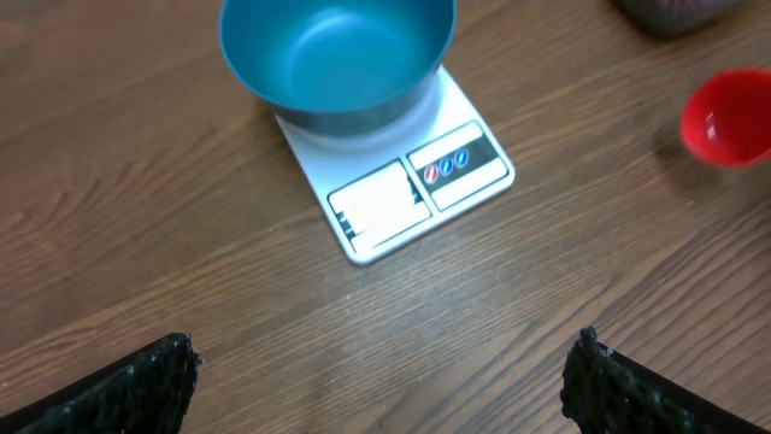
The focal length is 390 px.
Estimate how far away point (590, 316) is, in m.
0.291
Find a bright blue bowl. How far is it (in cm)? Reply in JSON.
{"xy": [335, 58], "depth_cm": 33.5}
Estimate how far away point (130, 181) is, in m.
0.355
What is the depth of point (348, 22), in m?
0.346
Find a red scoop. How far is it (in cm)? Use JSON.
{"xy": [727, 116], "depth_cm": 28.4}
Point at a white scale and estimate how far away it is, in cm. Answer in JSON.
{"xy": [405, 175], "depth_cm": 31.8}
